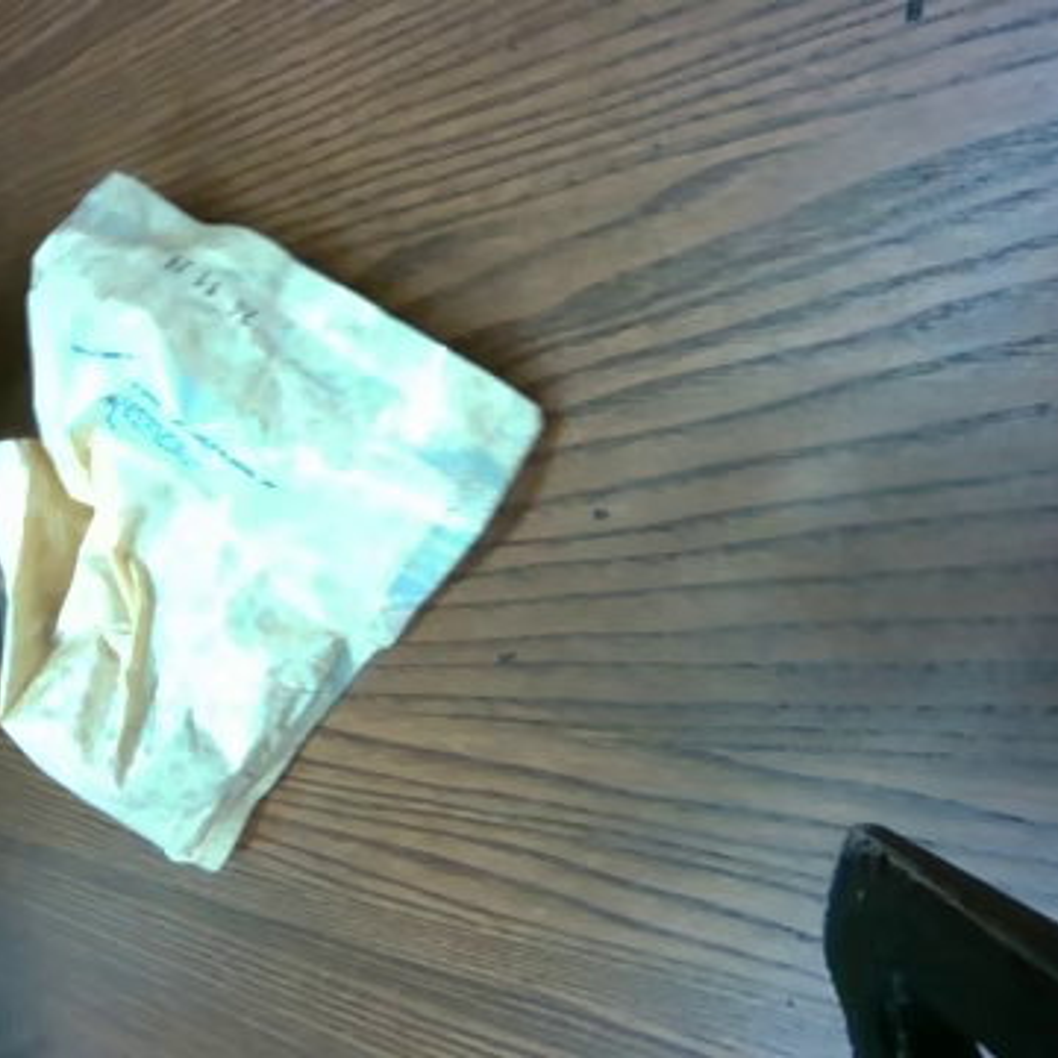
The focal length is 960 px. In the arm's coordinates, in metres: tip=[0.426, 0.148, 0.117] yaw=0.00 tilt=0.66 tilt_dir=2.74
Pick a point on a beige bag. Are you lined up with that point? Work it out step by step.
Beige bag: at (239, 509)
Spot straight below the gripper: (750, 605)
Error right in the picture ≈ -0.113 m
Error up in the picture ≈ 0.012 m
Picture right, in the arm's axes = (cos(yaw), sin(yaw)) = (cos(0.00), sin(0.00)) = (1.000, 0.000)
Picture up, in the arm's axes = (-sin(yaw), cos(yaw)) = (0.000, 1.000)
Move = error right × picture right + error up × picture up = -0.113 × (1.000, 0.000) + 0.012 × (0.000, 1.000) = (-0.113, 0.012) m
Target = tip + move = (0.426, 0.148) + (-0.113, 0.012) = (0.313, 0.160) m
Length of the move = √((-0.113)² + 0.012²) = 0.114 m
Lined up (within 0.02 m)? 0.114 ≥ 0.02, so no
